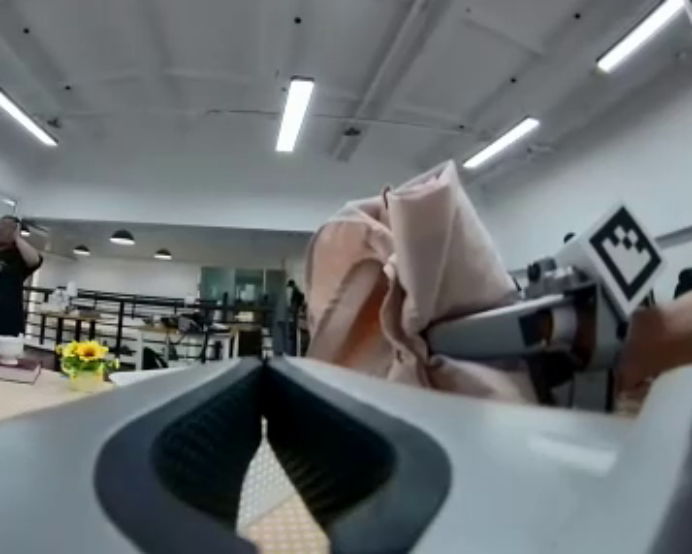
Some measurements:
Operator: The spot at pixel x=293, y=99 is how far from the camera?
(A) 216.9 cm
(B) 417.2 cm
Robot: (A) 216.9 cm
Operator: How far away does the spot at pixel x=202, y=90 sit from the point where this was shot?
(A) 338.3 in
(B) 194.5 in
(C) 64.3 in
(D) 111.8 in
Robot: (D) 111.8 in
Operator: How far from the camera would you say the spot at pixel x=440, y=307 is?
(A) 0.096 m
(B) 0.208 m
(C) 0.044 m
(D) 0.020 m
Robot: (B) 0.208 m
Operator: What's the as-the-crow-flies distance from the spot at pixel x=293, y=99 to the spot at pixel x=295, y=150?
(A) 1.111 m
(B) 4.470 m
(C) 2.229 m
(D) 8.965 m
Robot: (C) 2.229 m
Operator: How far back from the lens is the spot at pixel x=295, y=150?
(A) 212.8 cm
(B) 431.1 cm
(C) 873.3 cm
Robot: (B) 431.1 cm
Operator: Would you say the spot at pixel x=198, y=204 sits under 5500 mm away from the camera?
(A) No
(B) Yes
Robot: (B) Yes
